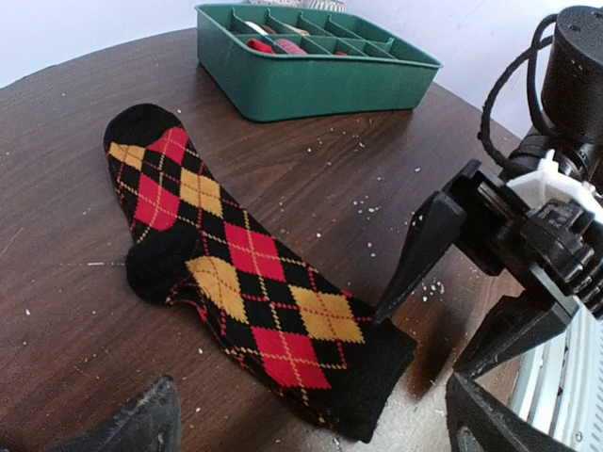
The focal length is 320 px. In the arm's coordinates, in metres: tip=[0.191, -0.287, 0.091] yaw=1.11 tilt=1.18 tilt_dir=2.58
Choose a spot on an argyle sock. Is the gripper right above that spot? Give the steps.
Argyle sock: at (298, 331)
Spot straight below the gripper: (280, 425)
Gap right in the image: about 0.006 m
Gap up in the image: about 0.055 m
Image right, in the arm's axes = (cos(yaw), sin(yaw)) = (cos(1.11), sin(1.11)) = (0.445, 0.896)
Image up, in the arm's axes = (-sin(yaw), cos(yaw)) = (-0.896, 0.445)
Move = gap right * image right + gap up * image up = 0.006 * (0.445, 0.896) + 0.055 * (-0.896, 0.445) = (-0.047, 0.030) m
Goal = tip + move = (0.191, -0.287) + (-0.047, 0.030) = (0.144, -0.257) m
Distance to move = sqrt((-0.047)^2 + 0.030^2) = 0.056 m
Lined up (within 0.02 m)? 0.056 >= 0.02, so no
